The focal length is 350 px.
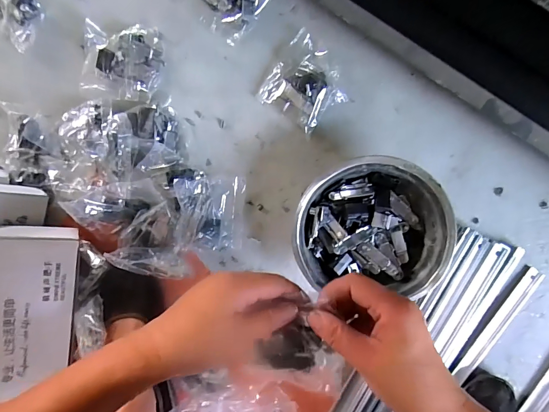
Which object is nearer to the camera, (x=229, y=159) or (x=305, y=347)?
(x=305, y=347)

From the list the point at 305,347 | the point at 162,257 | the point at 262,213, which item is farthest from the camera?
the point at 262,213

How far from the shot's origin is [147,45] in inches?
17.73

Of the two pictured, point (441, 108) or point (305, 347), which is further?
point (441, 108)

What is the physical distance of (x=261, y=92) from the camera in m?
0.451

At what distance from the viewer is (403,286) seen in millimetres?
428

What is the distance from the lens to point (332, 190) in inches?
17.15

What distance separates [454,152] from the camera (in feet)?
1.465

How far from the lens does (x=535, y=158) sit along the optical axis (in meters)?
0.438

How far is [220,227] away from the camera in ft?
1.522

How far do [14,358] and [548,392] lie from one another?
2.275 ft

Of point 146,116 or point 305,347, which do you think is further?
point 146,116

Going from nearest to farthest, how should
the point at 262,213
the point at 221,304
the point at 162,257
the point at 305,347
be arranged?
the point at 221,304, the point at 305,347, the point at 162,257, the point at 262,213

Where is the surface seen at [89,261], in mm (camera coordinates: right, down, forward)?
(-238, 71, 447)

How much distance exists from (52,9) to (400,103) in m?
0.469

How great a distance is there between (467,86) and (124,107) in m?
0.415

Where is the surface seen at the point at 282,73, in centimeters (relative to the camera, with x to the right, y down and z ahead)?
(1.0, -16.7, 44.0)

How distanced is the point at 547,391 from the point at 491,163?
322mm

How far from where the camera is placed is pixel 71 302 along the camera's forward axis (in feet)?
1.436

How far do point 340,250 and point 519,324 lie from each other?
0.266 meters

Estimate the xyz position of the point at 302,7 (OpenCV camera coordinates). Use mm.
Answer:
(35, -250, 440)

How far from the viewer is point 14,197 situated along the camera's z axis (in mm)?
420

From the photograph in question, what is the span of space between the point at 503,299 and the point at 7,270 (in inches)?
23.88
